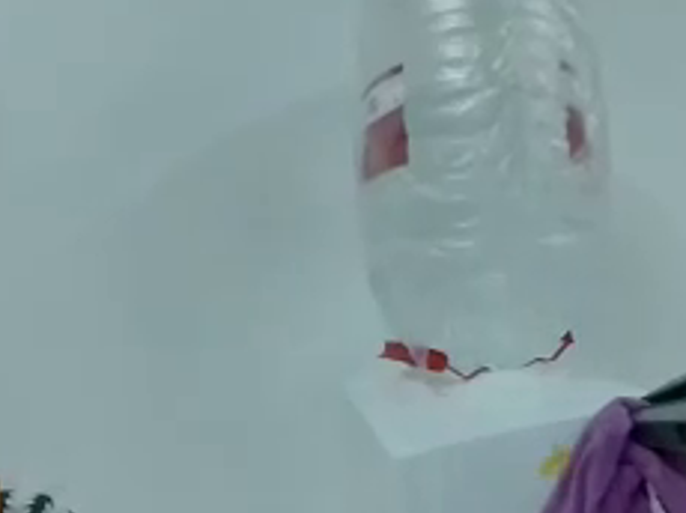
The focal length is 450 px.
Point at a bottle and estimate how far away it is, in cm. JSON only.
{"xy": [481, 117], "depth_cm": 37.5}
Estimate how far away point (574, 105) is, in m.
0.382
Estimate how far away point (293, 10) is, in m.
0.648
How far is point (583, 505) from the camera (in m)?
0.333
